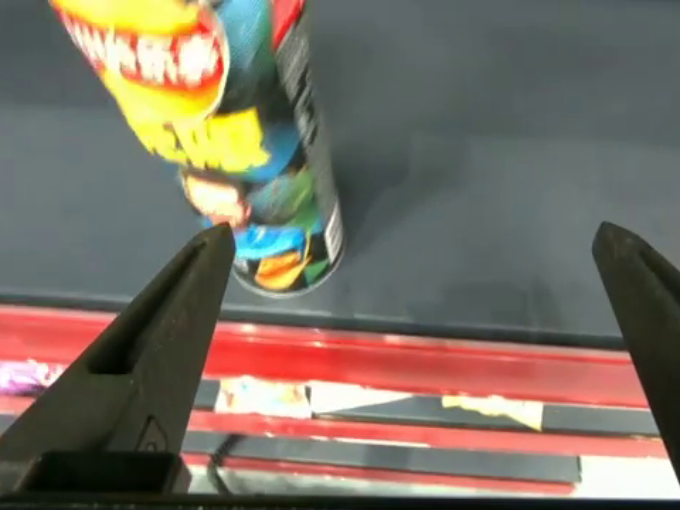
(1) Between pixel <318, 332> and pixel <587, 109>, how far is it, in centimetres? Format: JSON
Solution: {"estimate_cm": 24.7}
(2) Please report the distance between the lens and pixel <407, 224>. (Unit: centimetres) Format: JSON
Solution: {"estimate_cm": 28.2}
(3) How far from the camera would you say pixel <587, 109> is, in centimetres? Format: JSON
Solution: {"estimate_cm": 32.2}
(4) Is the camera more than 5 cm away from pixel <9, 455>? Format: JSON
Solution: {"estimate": true}
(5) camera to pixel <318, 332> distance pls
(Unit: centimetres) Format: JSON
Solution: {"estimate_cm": 25.3}
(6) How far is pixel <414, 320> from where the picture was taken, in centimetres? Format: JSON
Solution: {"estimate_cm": 25.0}
